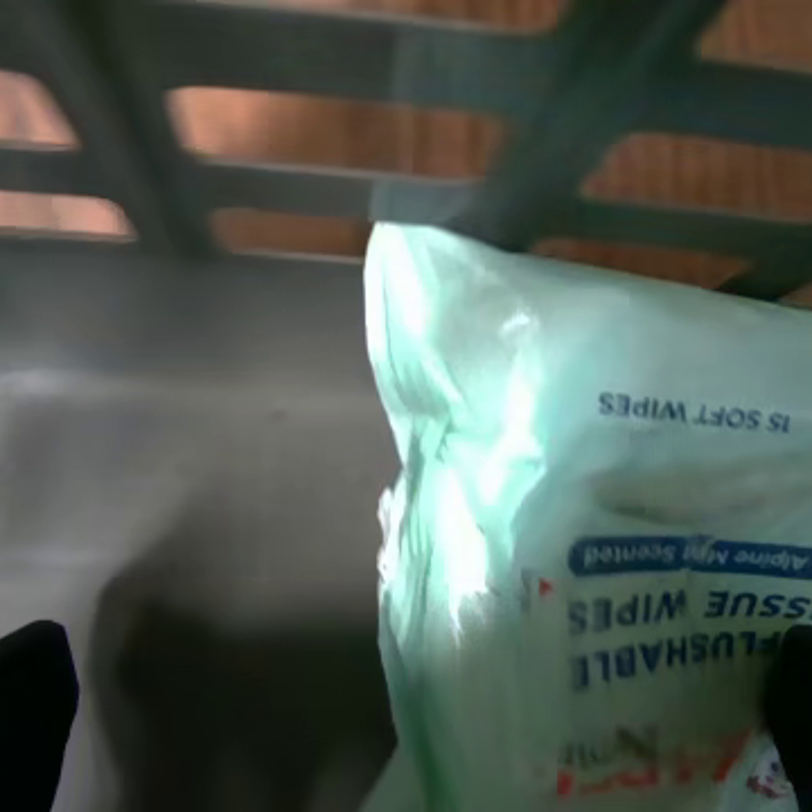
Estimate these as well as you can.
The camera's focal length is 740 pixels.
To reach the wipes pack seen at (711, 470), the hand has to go right.
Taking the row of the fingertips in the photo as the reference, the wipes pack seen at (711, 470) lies above it.
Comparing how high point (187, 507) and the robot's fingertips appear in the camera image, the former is higher.
